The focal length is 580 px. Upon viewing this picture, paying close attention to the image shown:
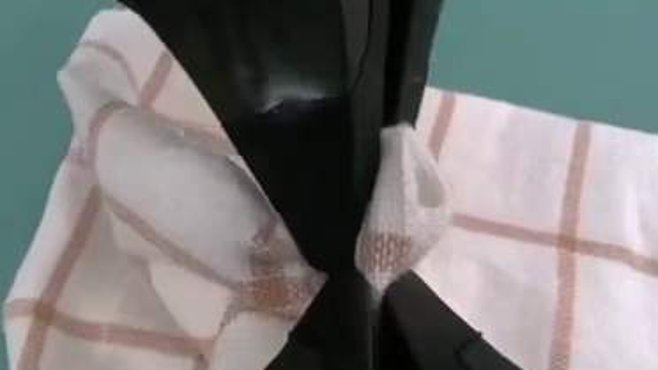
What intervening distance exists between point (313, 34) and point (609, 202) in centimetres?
17.1

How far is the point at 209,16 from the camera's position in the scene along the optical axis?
8.8 centimetres

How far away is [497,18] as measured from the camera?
25.5 centimetres

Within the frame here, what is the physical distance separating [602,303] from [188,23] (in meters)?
0.171

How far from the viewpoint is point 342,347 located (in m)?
0.072

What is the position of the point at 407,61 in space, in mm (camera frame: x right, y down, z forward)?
(14, -22, 103)

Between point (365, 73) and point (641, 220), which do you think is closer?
point (365, 73)

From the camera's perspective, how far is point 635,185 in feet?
0.722

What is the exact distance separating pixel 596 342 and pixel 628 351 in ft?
0.035

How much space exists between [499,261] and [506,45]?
0.098 metres

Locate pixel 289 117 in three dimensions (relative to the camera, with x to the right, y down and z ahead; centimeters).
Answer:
(-0.6, -1.1, 9.2)

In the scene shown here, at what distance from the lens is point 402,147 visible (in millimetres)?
104

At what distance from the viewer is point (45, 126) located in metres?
0.232

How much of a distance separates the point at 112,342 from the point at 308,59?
0.425ft

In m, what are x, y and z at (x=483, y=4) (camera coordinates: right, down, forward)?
(0.068, -0.079, 0.257)

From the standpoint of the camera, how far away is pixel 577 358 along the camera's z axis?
0.190m

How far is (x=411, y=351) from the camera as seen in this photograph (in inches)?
2.79

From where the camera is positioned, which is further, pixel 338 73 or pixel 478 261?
pixel 478 261

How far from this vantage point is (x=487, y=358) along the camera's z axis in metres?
0.070

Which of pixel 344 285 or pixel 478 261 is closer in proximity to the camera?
pixel 344 285
